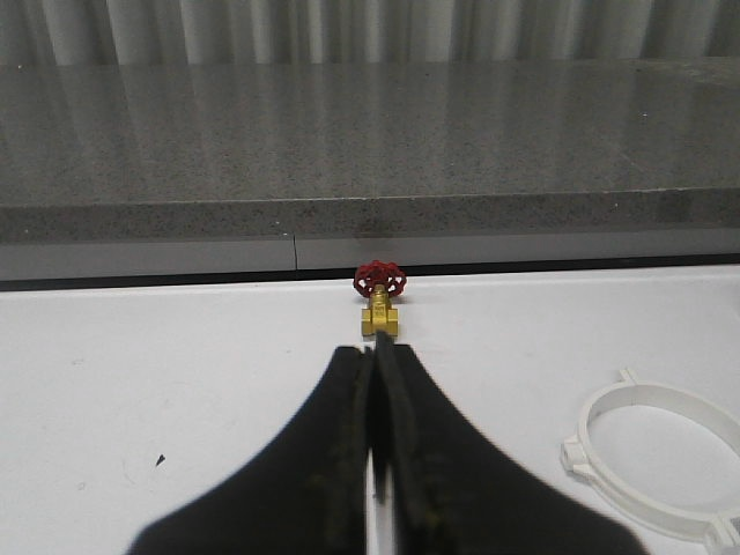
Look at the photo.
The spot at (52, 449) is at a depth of 421 mm.
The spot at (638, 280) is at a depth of 594 mm.
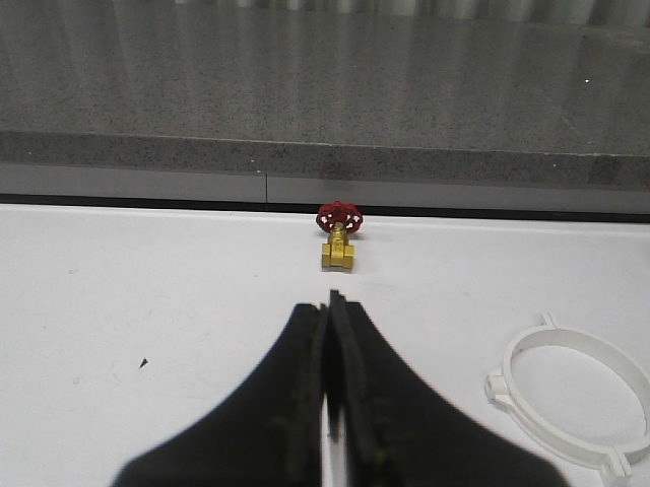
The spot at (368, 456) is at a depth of 66 mm.
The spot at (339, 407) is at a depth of 95 mm.
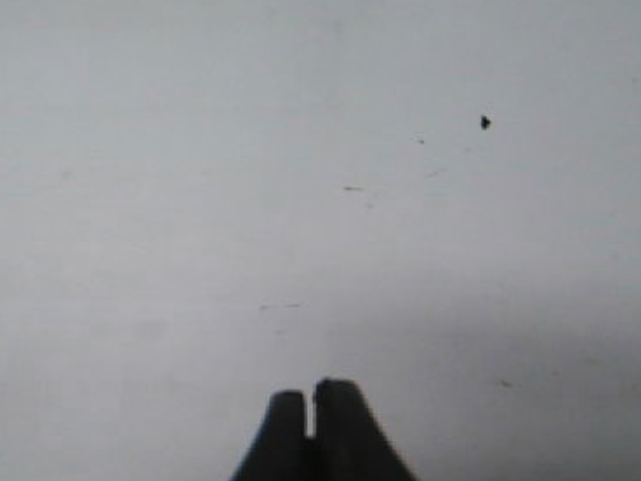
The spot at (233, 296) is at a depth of 321 mm.
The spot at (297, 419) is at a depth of 105 mm.
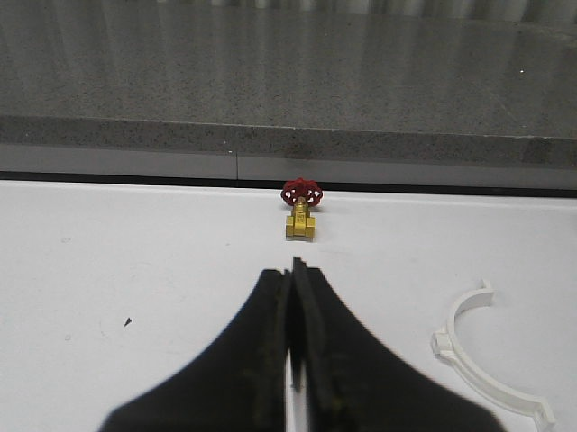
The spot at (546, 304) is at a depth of 458 mm.
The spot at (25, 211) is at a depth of 549 mm.
